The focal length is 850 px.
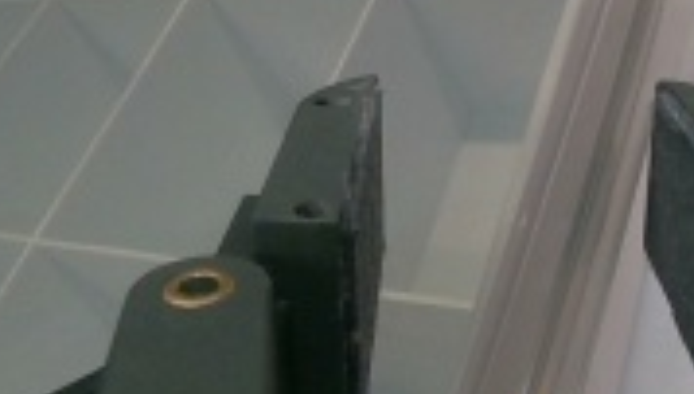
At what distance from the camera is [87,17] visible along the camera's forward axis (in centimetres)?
24.4

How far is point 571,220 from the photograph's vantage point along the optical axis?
0.296ft

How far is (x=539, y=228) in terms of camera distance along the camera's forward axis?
0.090 meters

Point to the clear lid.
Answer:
(212, 29)

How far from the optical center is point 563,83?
9.4 cm

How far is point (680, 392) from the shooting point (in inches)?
6.53
